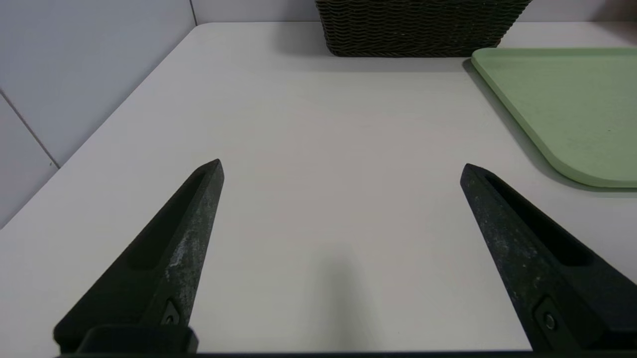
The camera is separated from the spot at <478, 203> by 11.1 centimetres.
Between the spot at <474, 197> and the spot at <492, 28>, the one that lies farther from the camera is the spot at <492, 28>.
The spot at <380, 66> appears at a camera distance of 42.7 centimetres.
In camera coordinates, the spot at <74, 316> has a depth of 6.1 centimetres.
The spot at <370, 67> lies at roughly 42.5 centimetres from the camera.
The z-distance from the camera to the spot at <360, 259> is 20.9 centimetres.
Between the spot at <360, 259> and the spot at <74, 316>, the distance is 16.7 centimetres.
